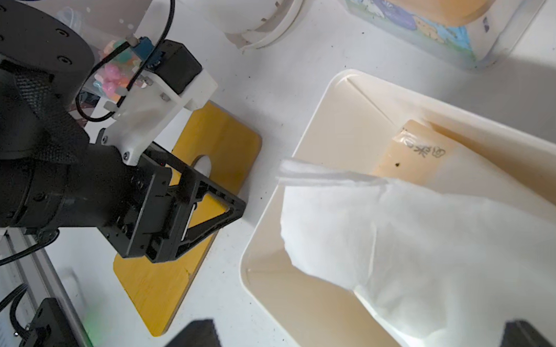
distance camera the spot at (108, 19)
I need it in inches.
25.5 inches
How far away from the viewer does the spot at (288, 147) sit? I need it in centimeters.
33.9 centimeters
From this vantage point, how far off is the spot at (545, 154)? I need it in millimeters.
127 millimeters
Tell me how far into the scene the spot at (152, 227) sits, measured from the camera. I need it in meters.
0.287 meters
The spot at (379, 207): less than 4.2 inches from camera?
no
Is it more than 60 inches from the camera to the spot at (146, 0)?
no
